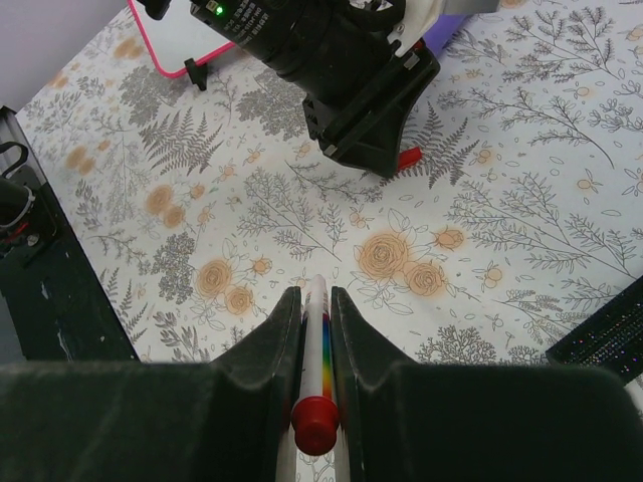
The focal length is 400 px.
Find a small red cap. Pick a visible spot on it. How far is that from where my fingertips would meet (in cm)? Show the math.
Where the fingertips would meet: pixel (318, 296), depth ≈ 14.9 cm
Small red cap: pixel (315, 414), depth ≈ 8.1 cm
Forward = object depth − fingertip depth = 8.1 − 14.9 = -6.8 cm
Right of the fingertips ≈ 0.0 cm
Down from the fingertips ≈ 1.6 cm
Total distance = √(forward² + right² + down²) = √((-6.8)² + 0.0² + 1.6²) = 7.0 cm
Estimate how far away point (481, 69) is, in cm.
37.2
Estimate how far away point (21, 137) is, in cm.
67.4
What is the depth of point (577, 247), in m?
0.280
